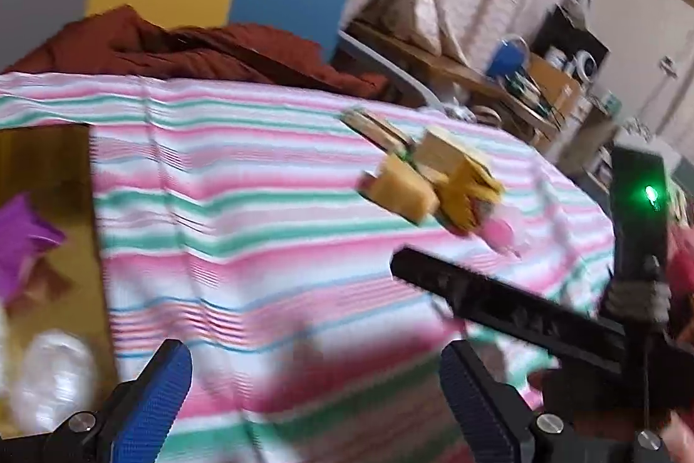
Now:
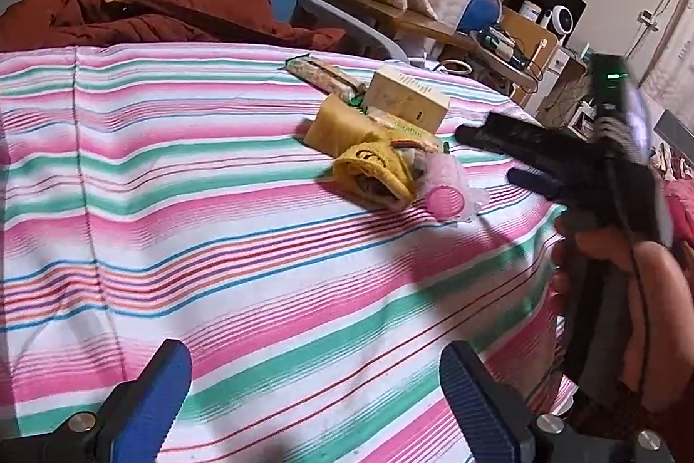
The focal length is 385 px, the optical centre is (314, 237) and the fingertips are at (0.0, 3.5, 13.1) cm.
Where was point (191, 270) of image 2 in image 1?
[287, 312]
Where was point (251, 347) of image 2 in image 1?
[334, 382]
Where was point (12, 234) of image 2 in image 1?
[110, 265]
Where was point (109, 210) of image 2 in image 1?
[203, 251]
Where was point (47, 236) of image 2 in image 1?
[148, 272]
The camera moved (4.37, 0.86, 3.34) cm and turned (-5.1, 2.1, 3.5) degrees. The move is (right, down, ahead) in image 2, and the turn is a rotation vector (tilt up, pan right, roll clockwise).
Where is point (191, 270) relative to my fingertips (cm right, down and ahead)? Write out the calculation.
In image 1: (287, 312)
Lens distortion: small
Without the rotation = (287, 312) rotated by (5.1, -2.1, -3.5) degrees = (277, 279)
Shift in x = 277 - 191 = 86 px
Pixels from centre = 277 - 314 = -37 px
Depth = (focal length * move right - pixels from centre * move ahead) / shift = (385 * 4.37 - (-37) * 3.34) / 86 = (1682.45 - (-123.58)) / 86 = 1806.03 / 86 = 21.0 cm
Right of the camera ≈ -6.9 cm
Down from the camera ≈ 1.9 cm
From the fingertips = (right, down, depth) - fingertips = (-6.9, 1.9, 21.0) - (0.0, 3.5, 13.1) = (-6.9, -1.6, 7.9) cm
Is that point where the fingertips would close? no
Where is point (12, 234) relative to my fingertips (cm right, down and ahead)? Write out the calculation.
In image 1: (110, 265)
Lens distortion: too large to triangulate
Depth by eye ≈ 17.3 cm
Right of the camera ≈ -17.5 cm
Down from the camera ≈ -0.2 cm
From the fingertips = (right, down, depth) - fingertips = (-17.5, -0.2, 17.3) - (0.0, 3.5, 13.1) = (-17.5, -3.7, 4.2) cm
Is that point where the fingertips would close? no
